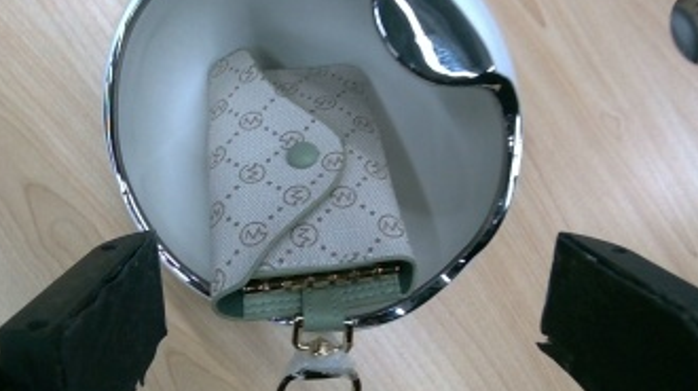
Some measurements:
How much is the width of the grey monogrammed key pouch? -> About 5.9 cm.
